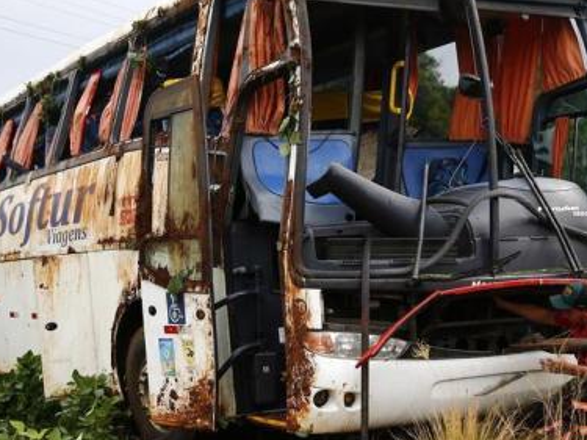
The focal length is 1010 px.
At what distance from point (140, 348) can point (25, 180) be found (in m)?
2.79

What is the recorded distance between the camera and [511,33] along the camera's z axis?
7.11 m

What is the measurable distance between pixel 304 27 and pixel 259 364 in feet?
6.28

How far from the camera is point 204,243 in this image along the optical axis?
19.2 ft

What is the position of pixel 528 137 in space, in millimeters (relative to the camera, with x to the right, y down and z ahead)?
(1662, -589, 7037)

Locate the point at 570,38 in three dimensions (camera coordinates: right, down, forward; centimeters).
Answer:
(187, -123, 671)

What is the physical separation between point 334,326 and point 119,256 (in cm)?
217

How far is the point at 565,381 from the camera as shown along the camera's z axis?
587 centimetres

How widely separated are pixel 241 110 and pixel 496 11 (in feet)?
5.69

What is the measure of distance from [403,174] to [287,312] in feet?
5.88

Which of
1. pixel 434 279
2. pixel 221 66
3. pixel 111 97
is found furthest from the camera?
pixel 111 97

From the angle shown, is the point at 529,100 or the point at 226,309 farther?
the point at 529,100

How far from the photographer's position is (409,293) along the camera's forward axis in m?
5.56

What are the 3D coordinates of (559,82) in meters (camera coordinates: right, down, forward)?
(1.83, -0.95, 6.82)

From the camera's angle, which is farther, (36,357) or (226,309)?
(36,357)

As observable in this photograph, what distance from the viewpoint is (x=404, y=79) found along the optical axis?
6708mm

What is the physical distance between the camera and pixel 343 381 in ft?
17.4

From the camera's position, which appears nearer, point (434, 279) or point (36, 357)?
point (434, 279)

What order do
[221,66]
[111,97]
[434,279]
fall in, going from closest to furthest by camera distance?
[434,279], [221,66], [111,97]

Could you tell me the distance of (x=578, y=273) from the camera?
5.72 m

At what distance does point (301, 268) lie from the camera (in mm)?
5379

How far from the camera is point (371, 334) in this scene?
18.1 ft

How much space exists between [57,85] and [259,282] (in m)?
4.06
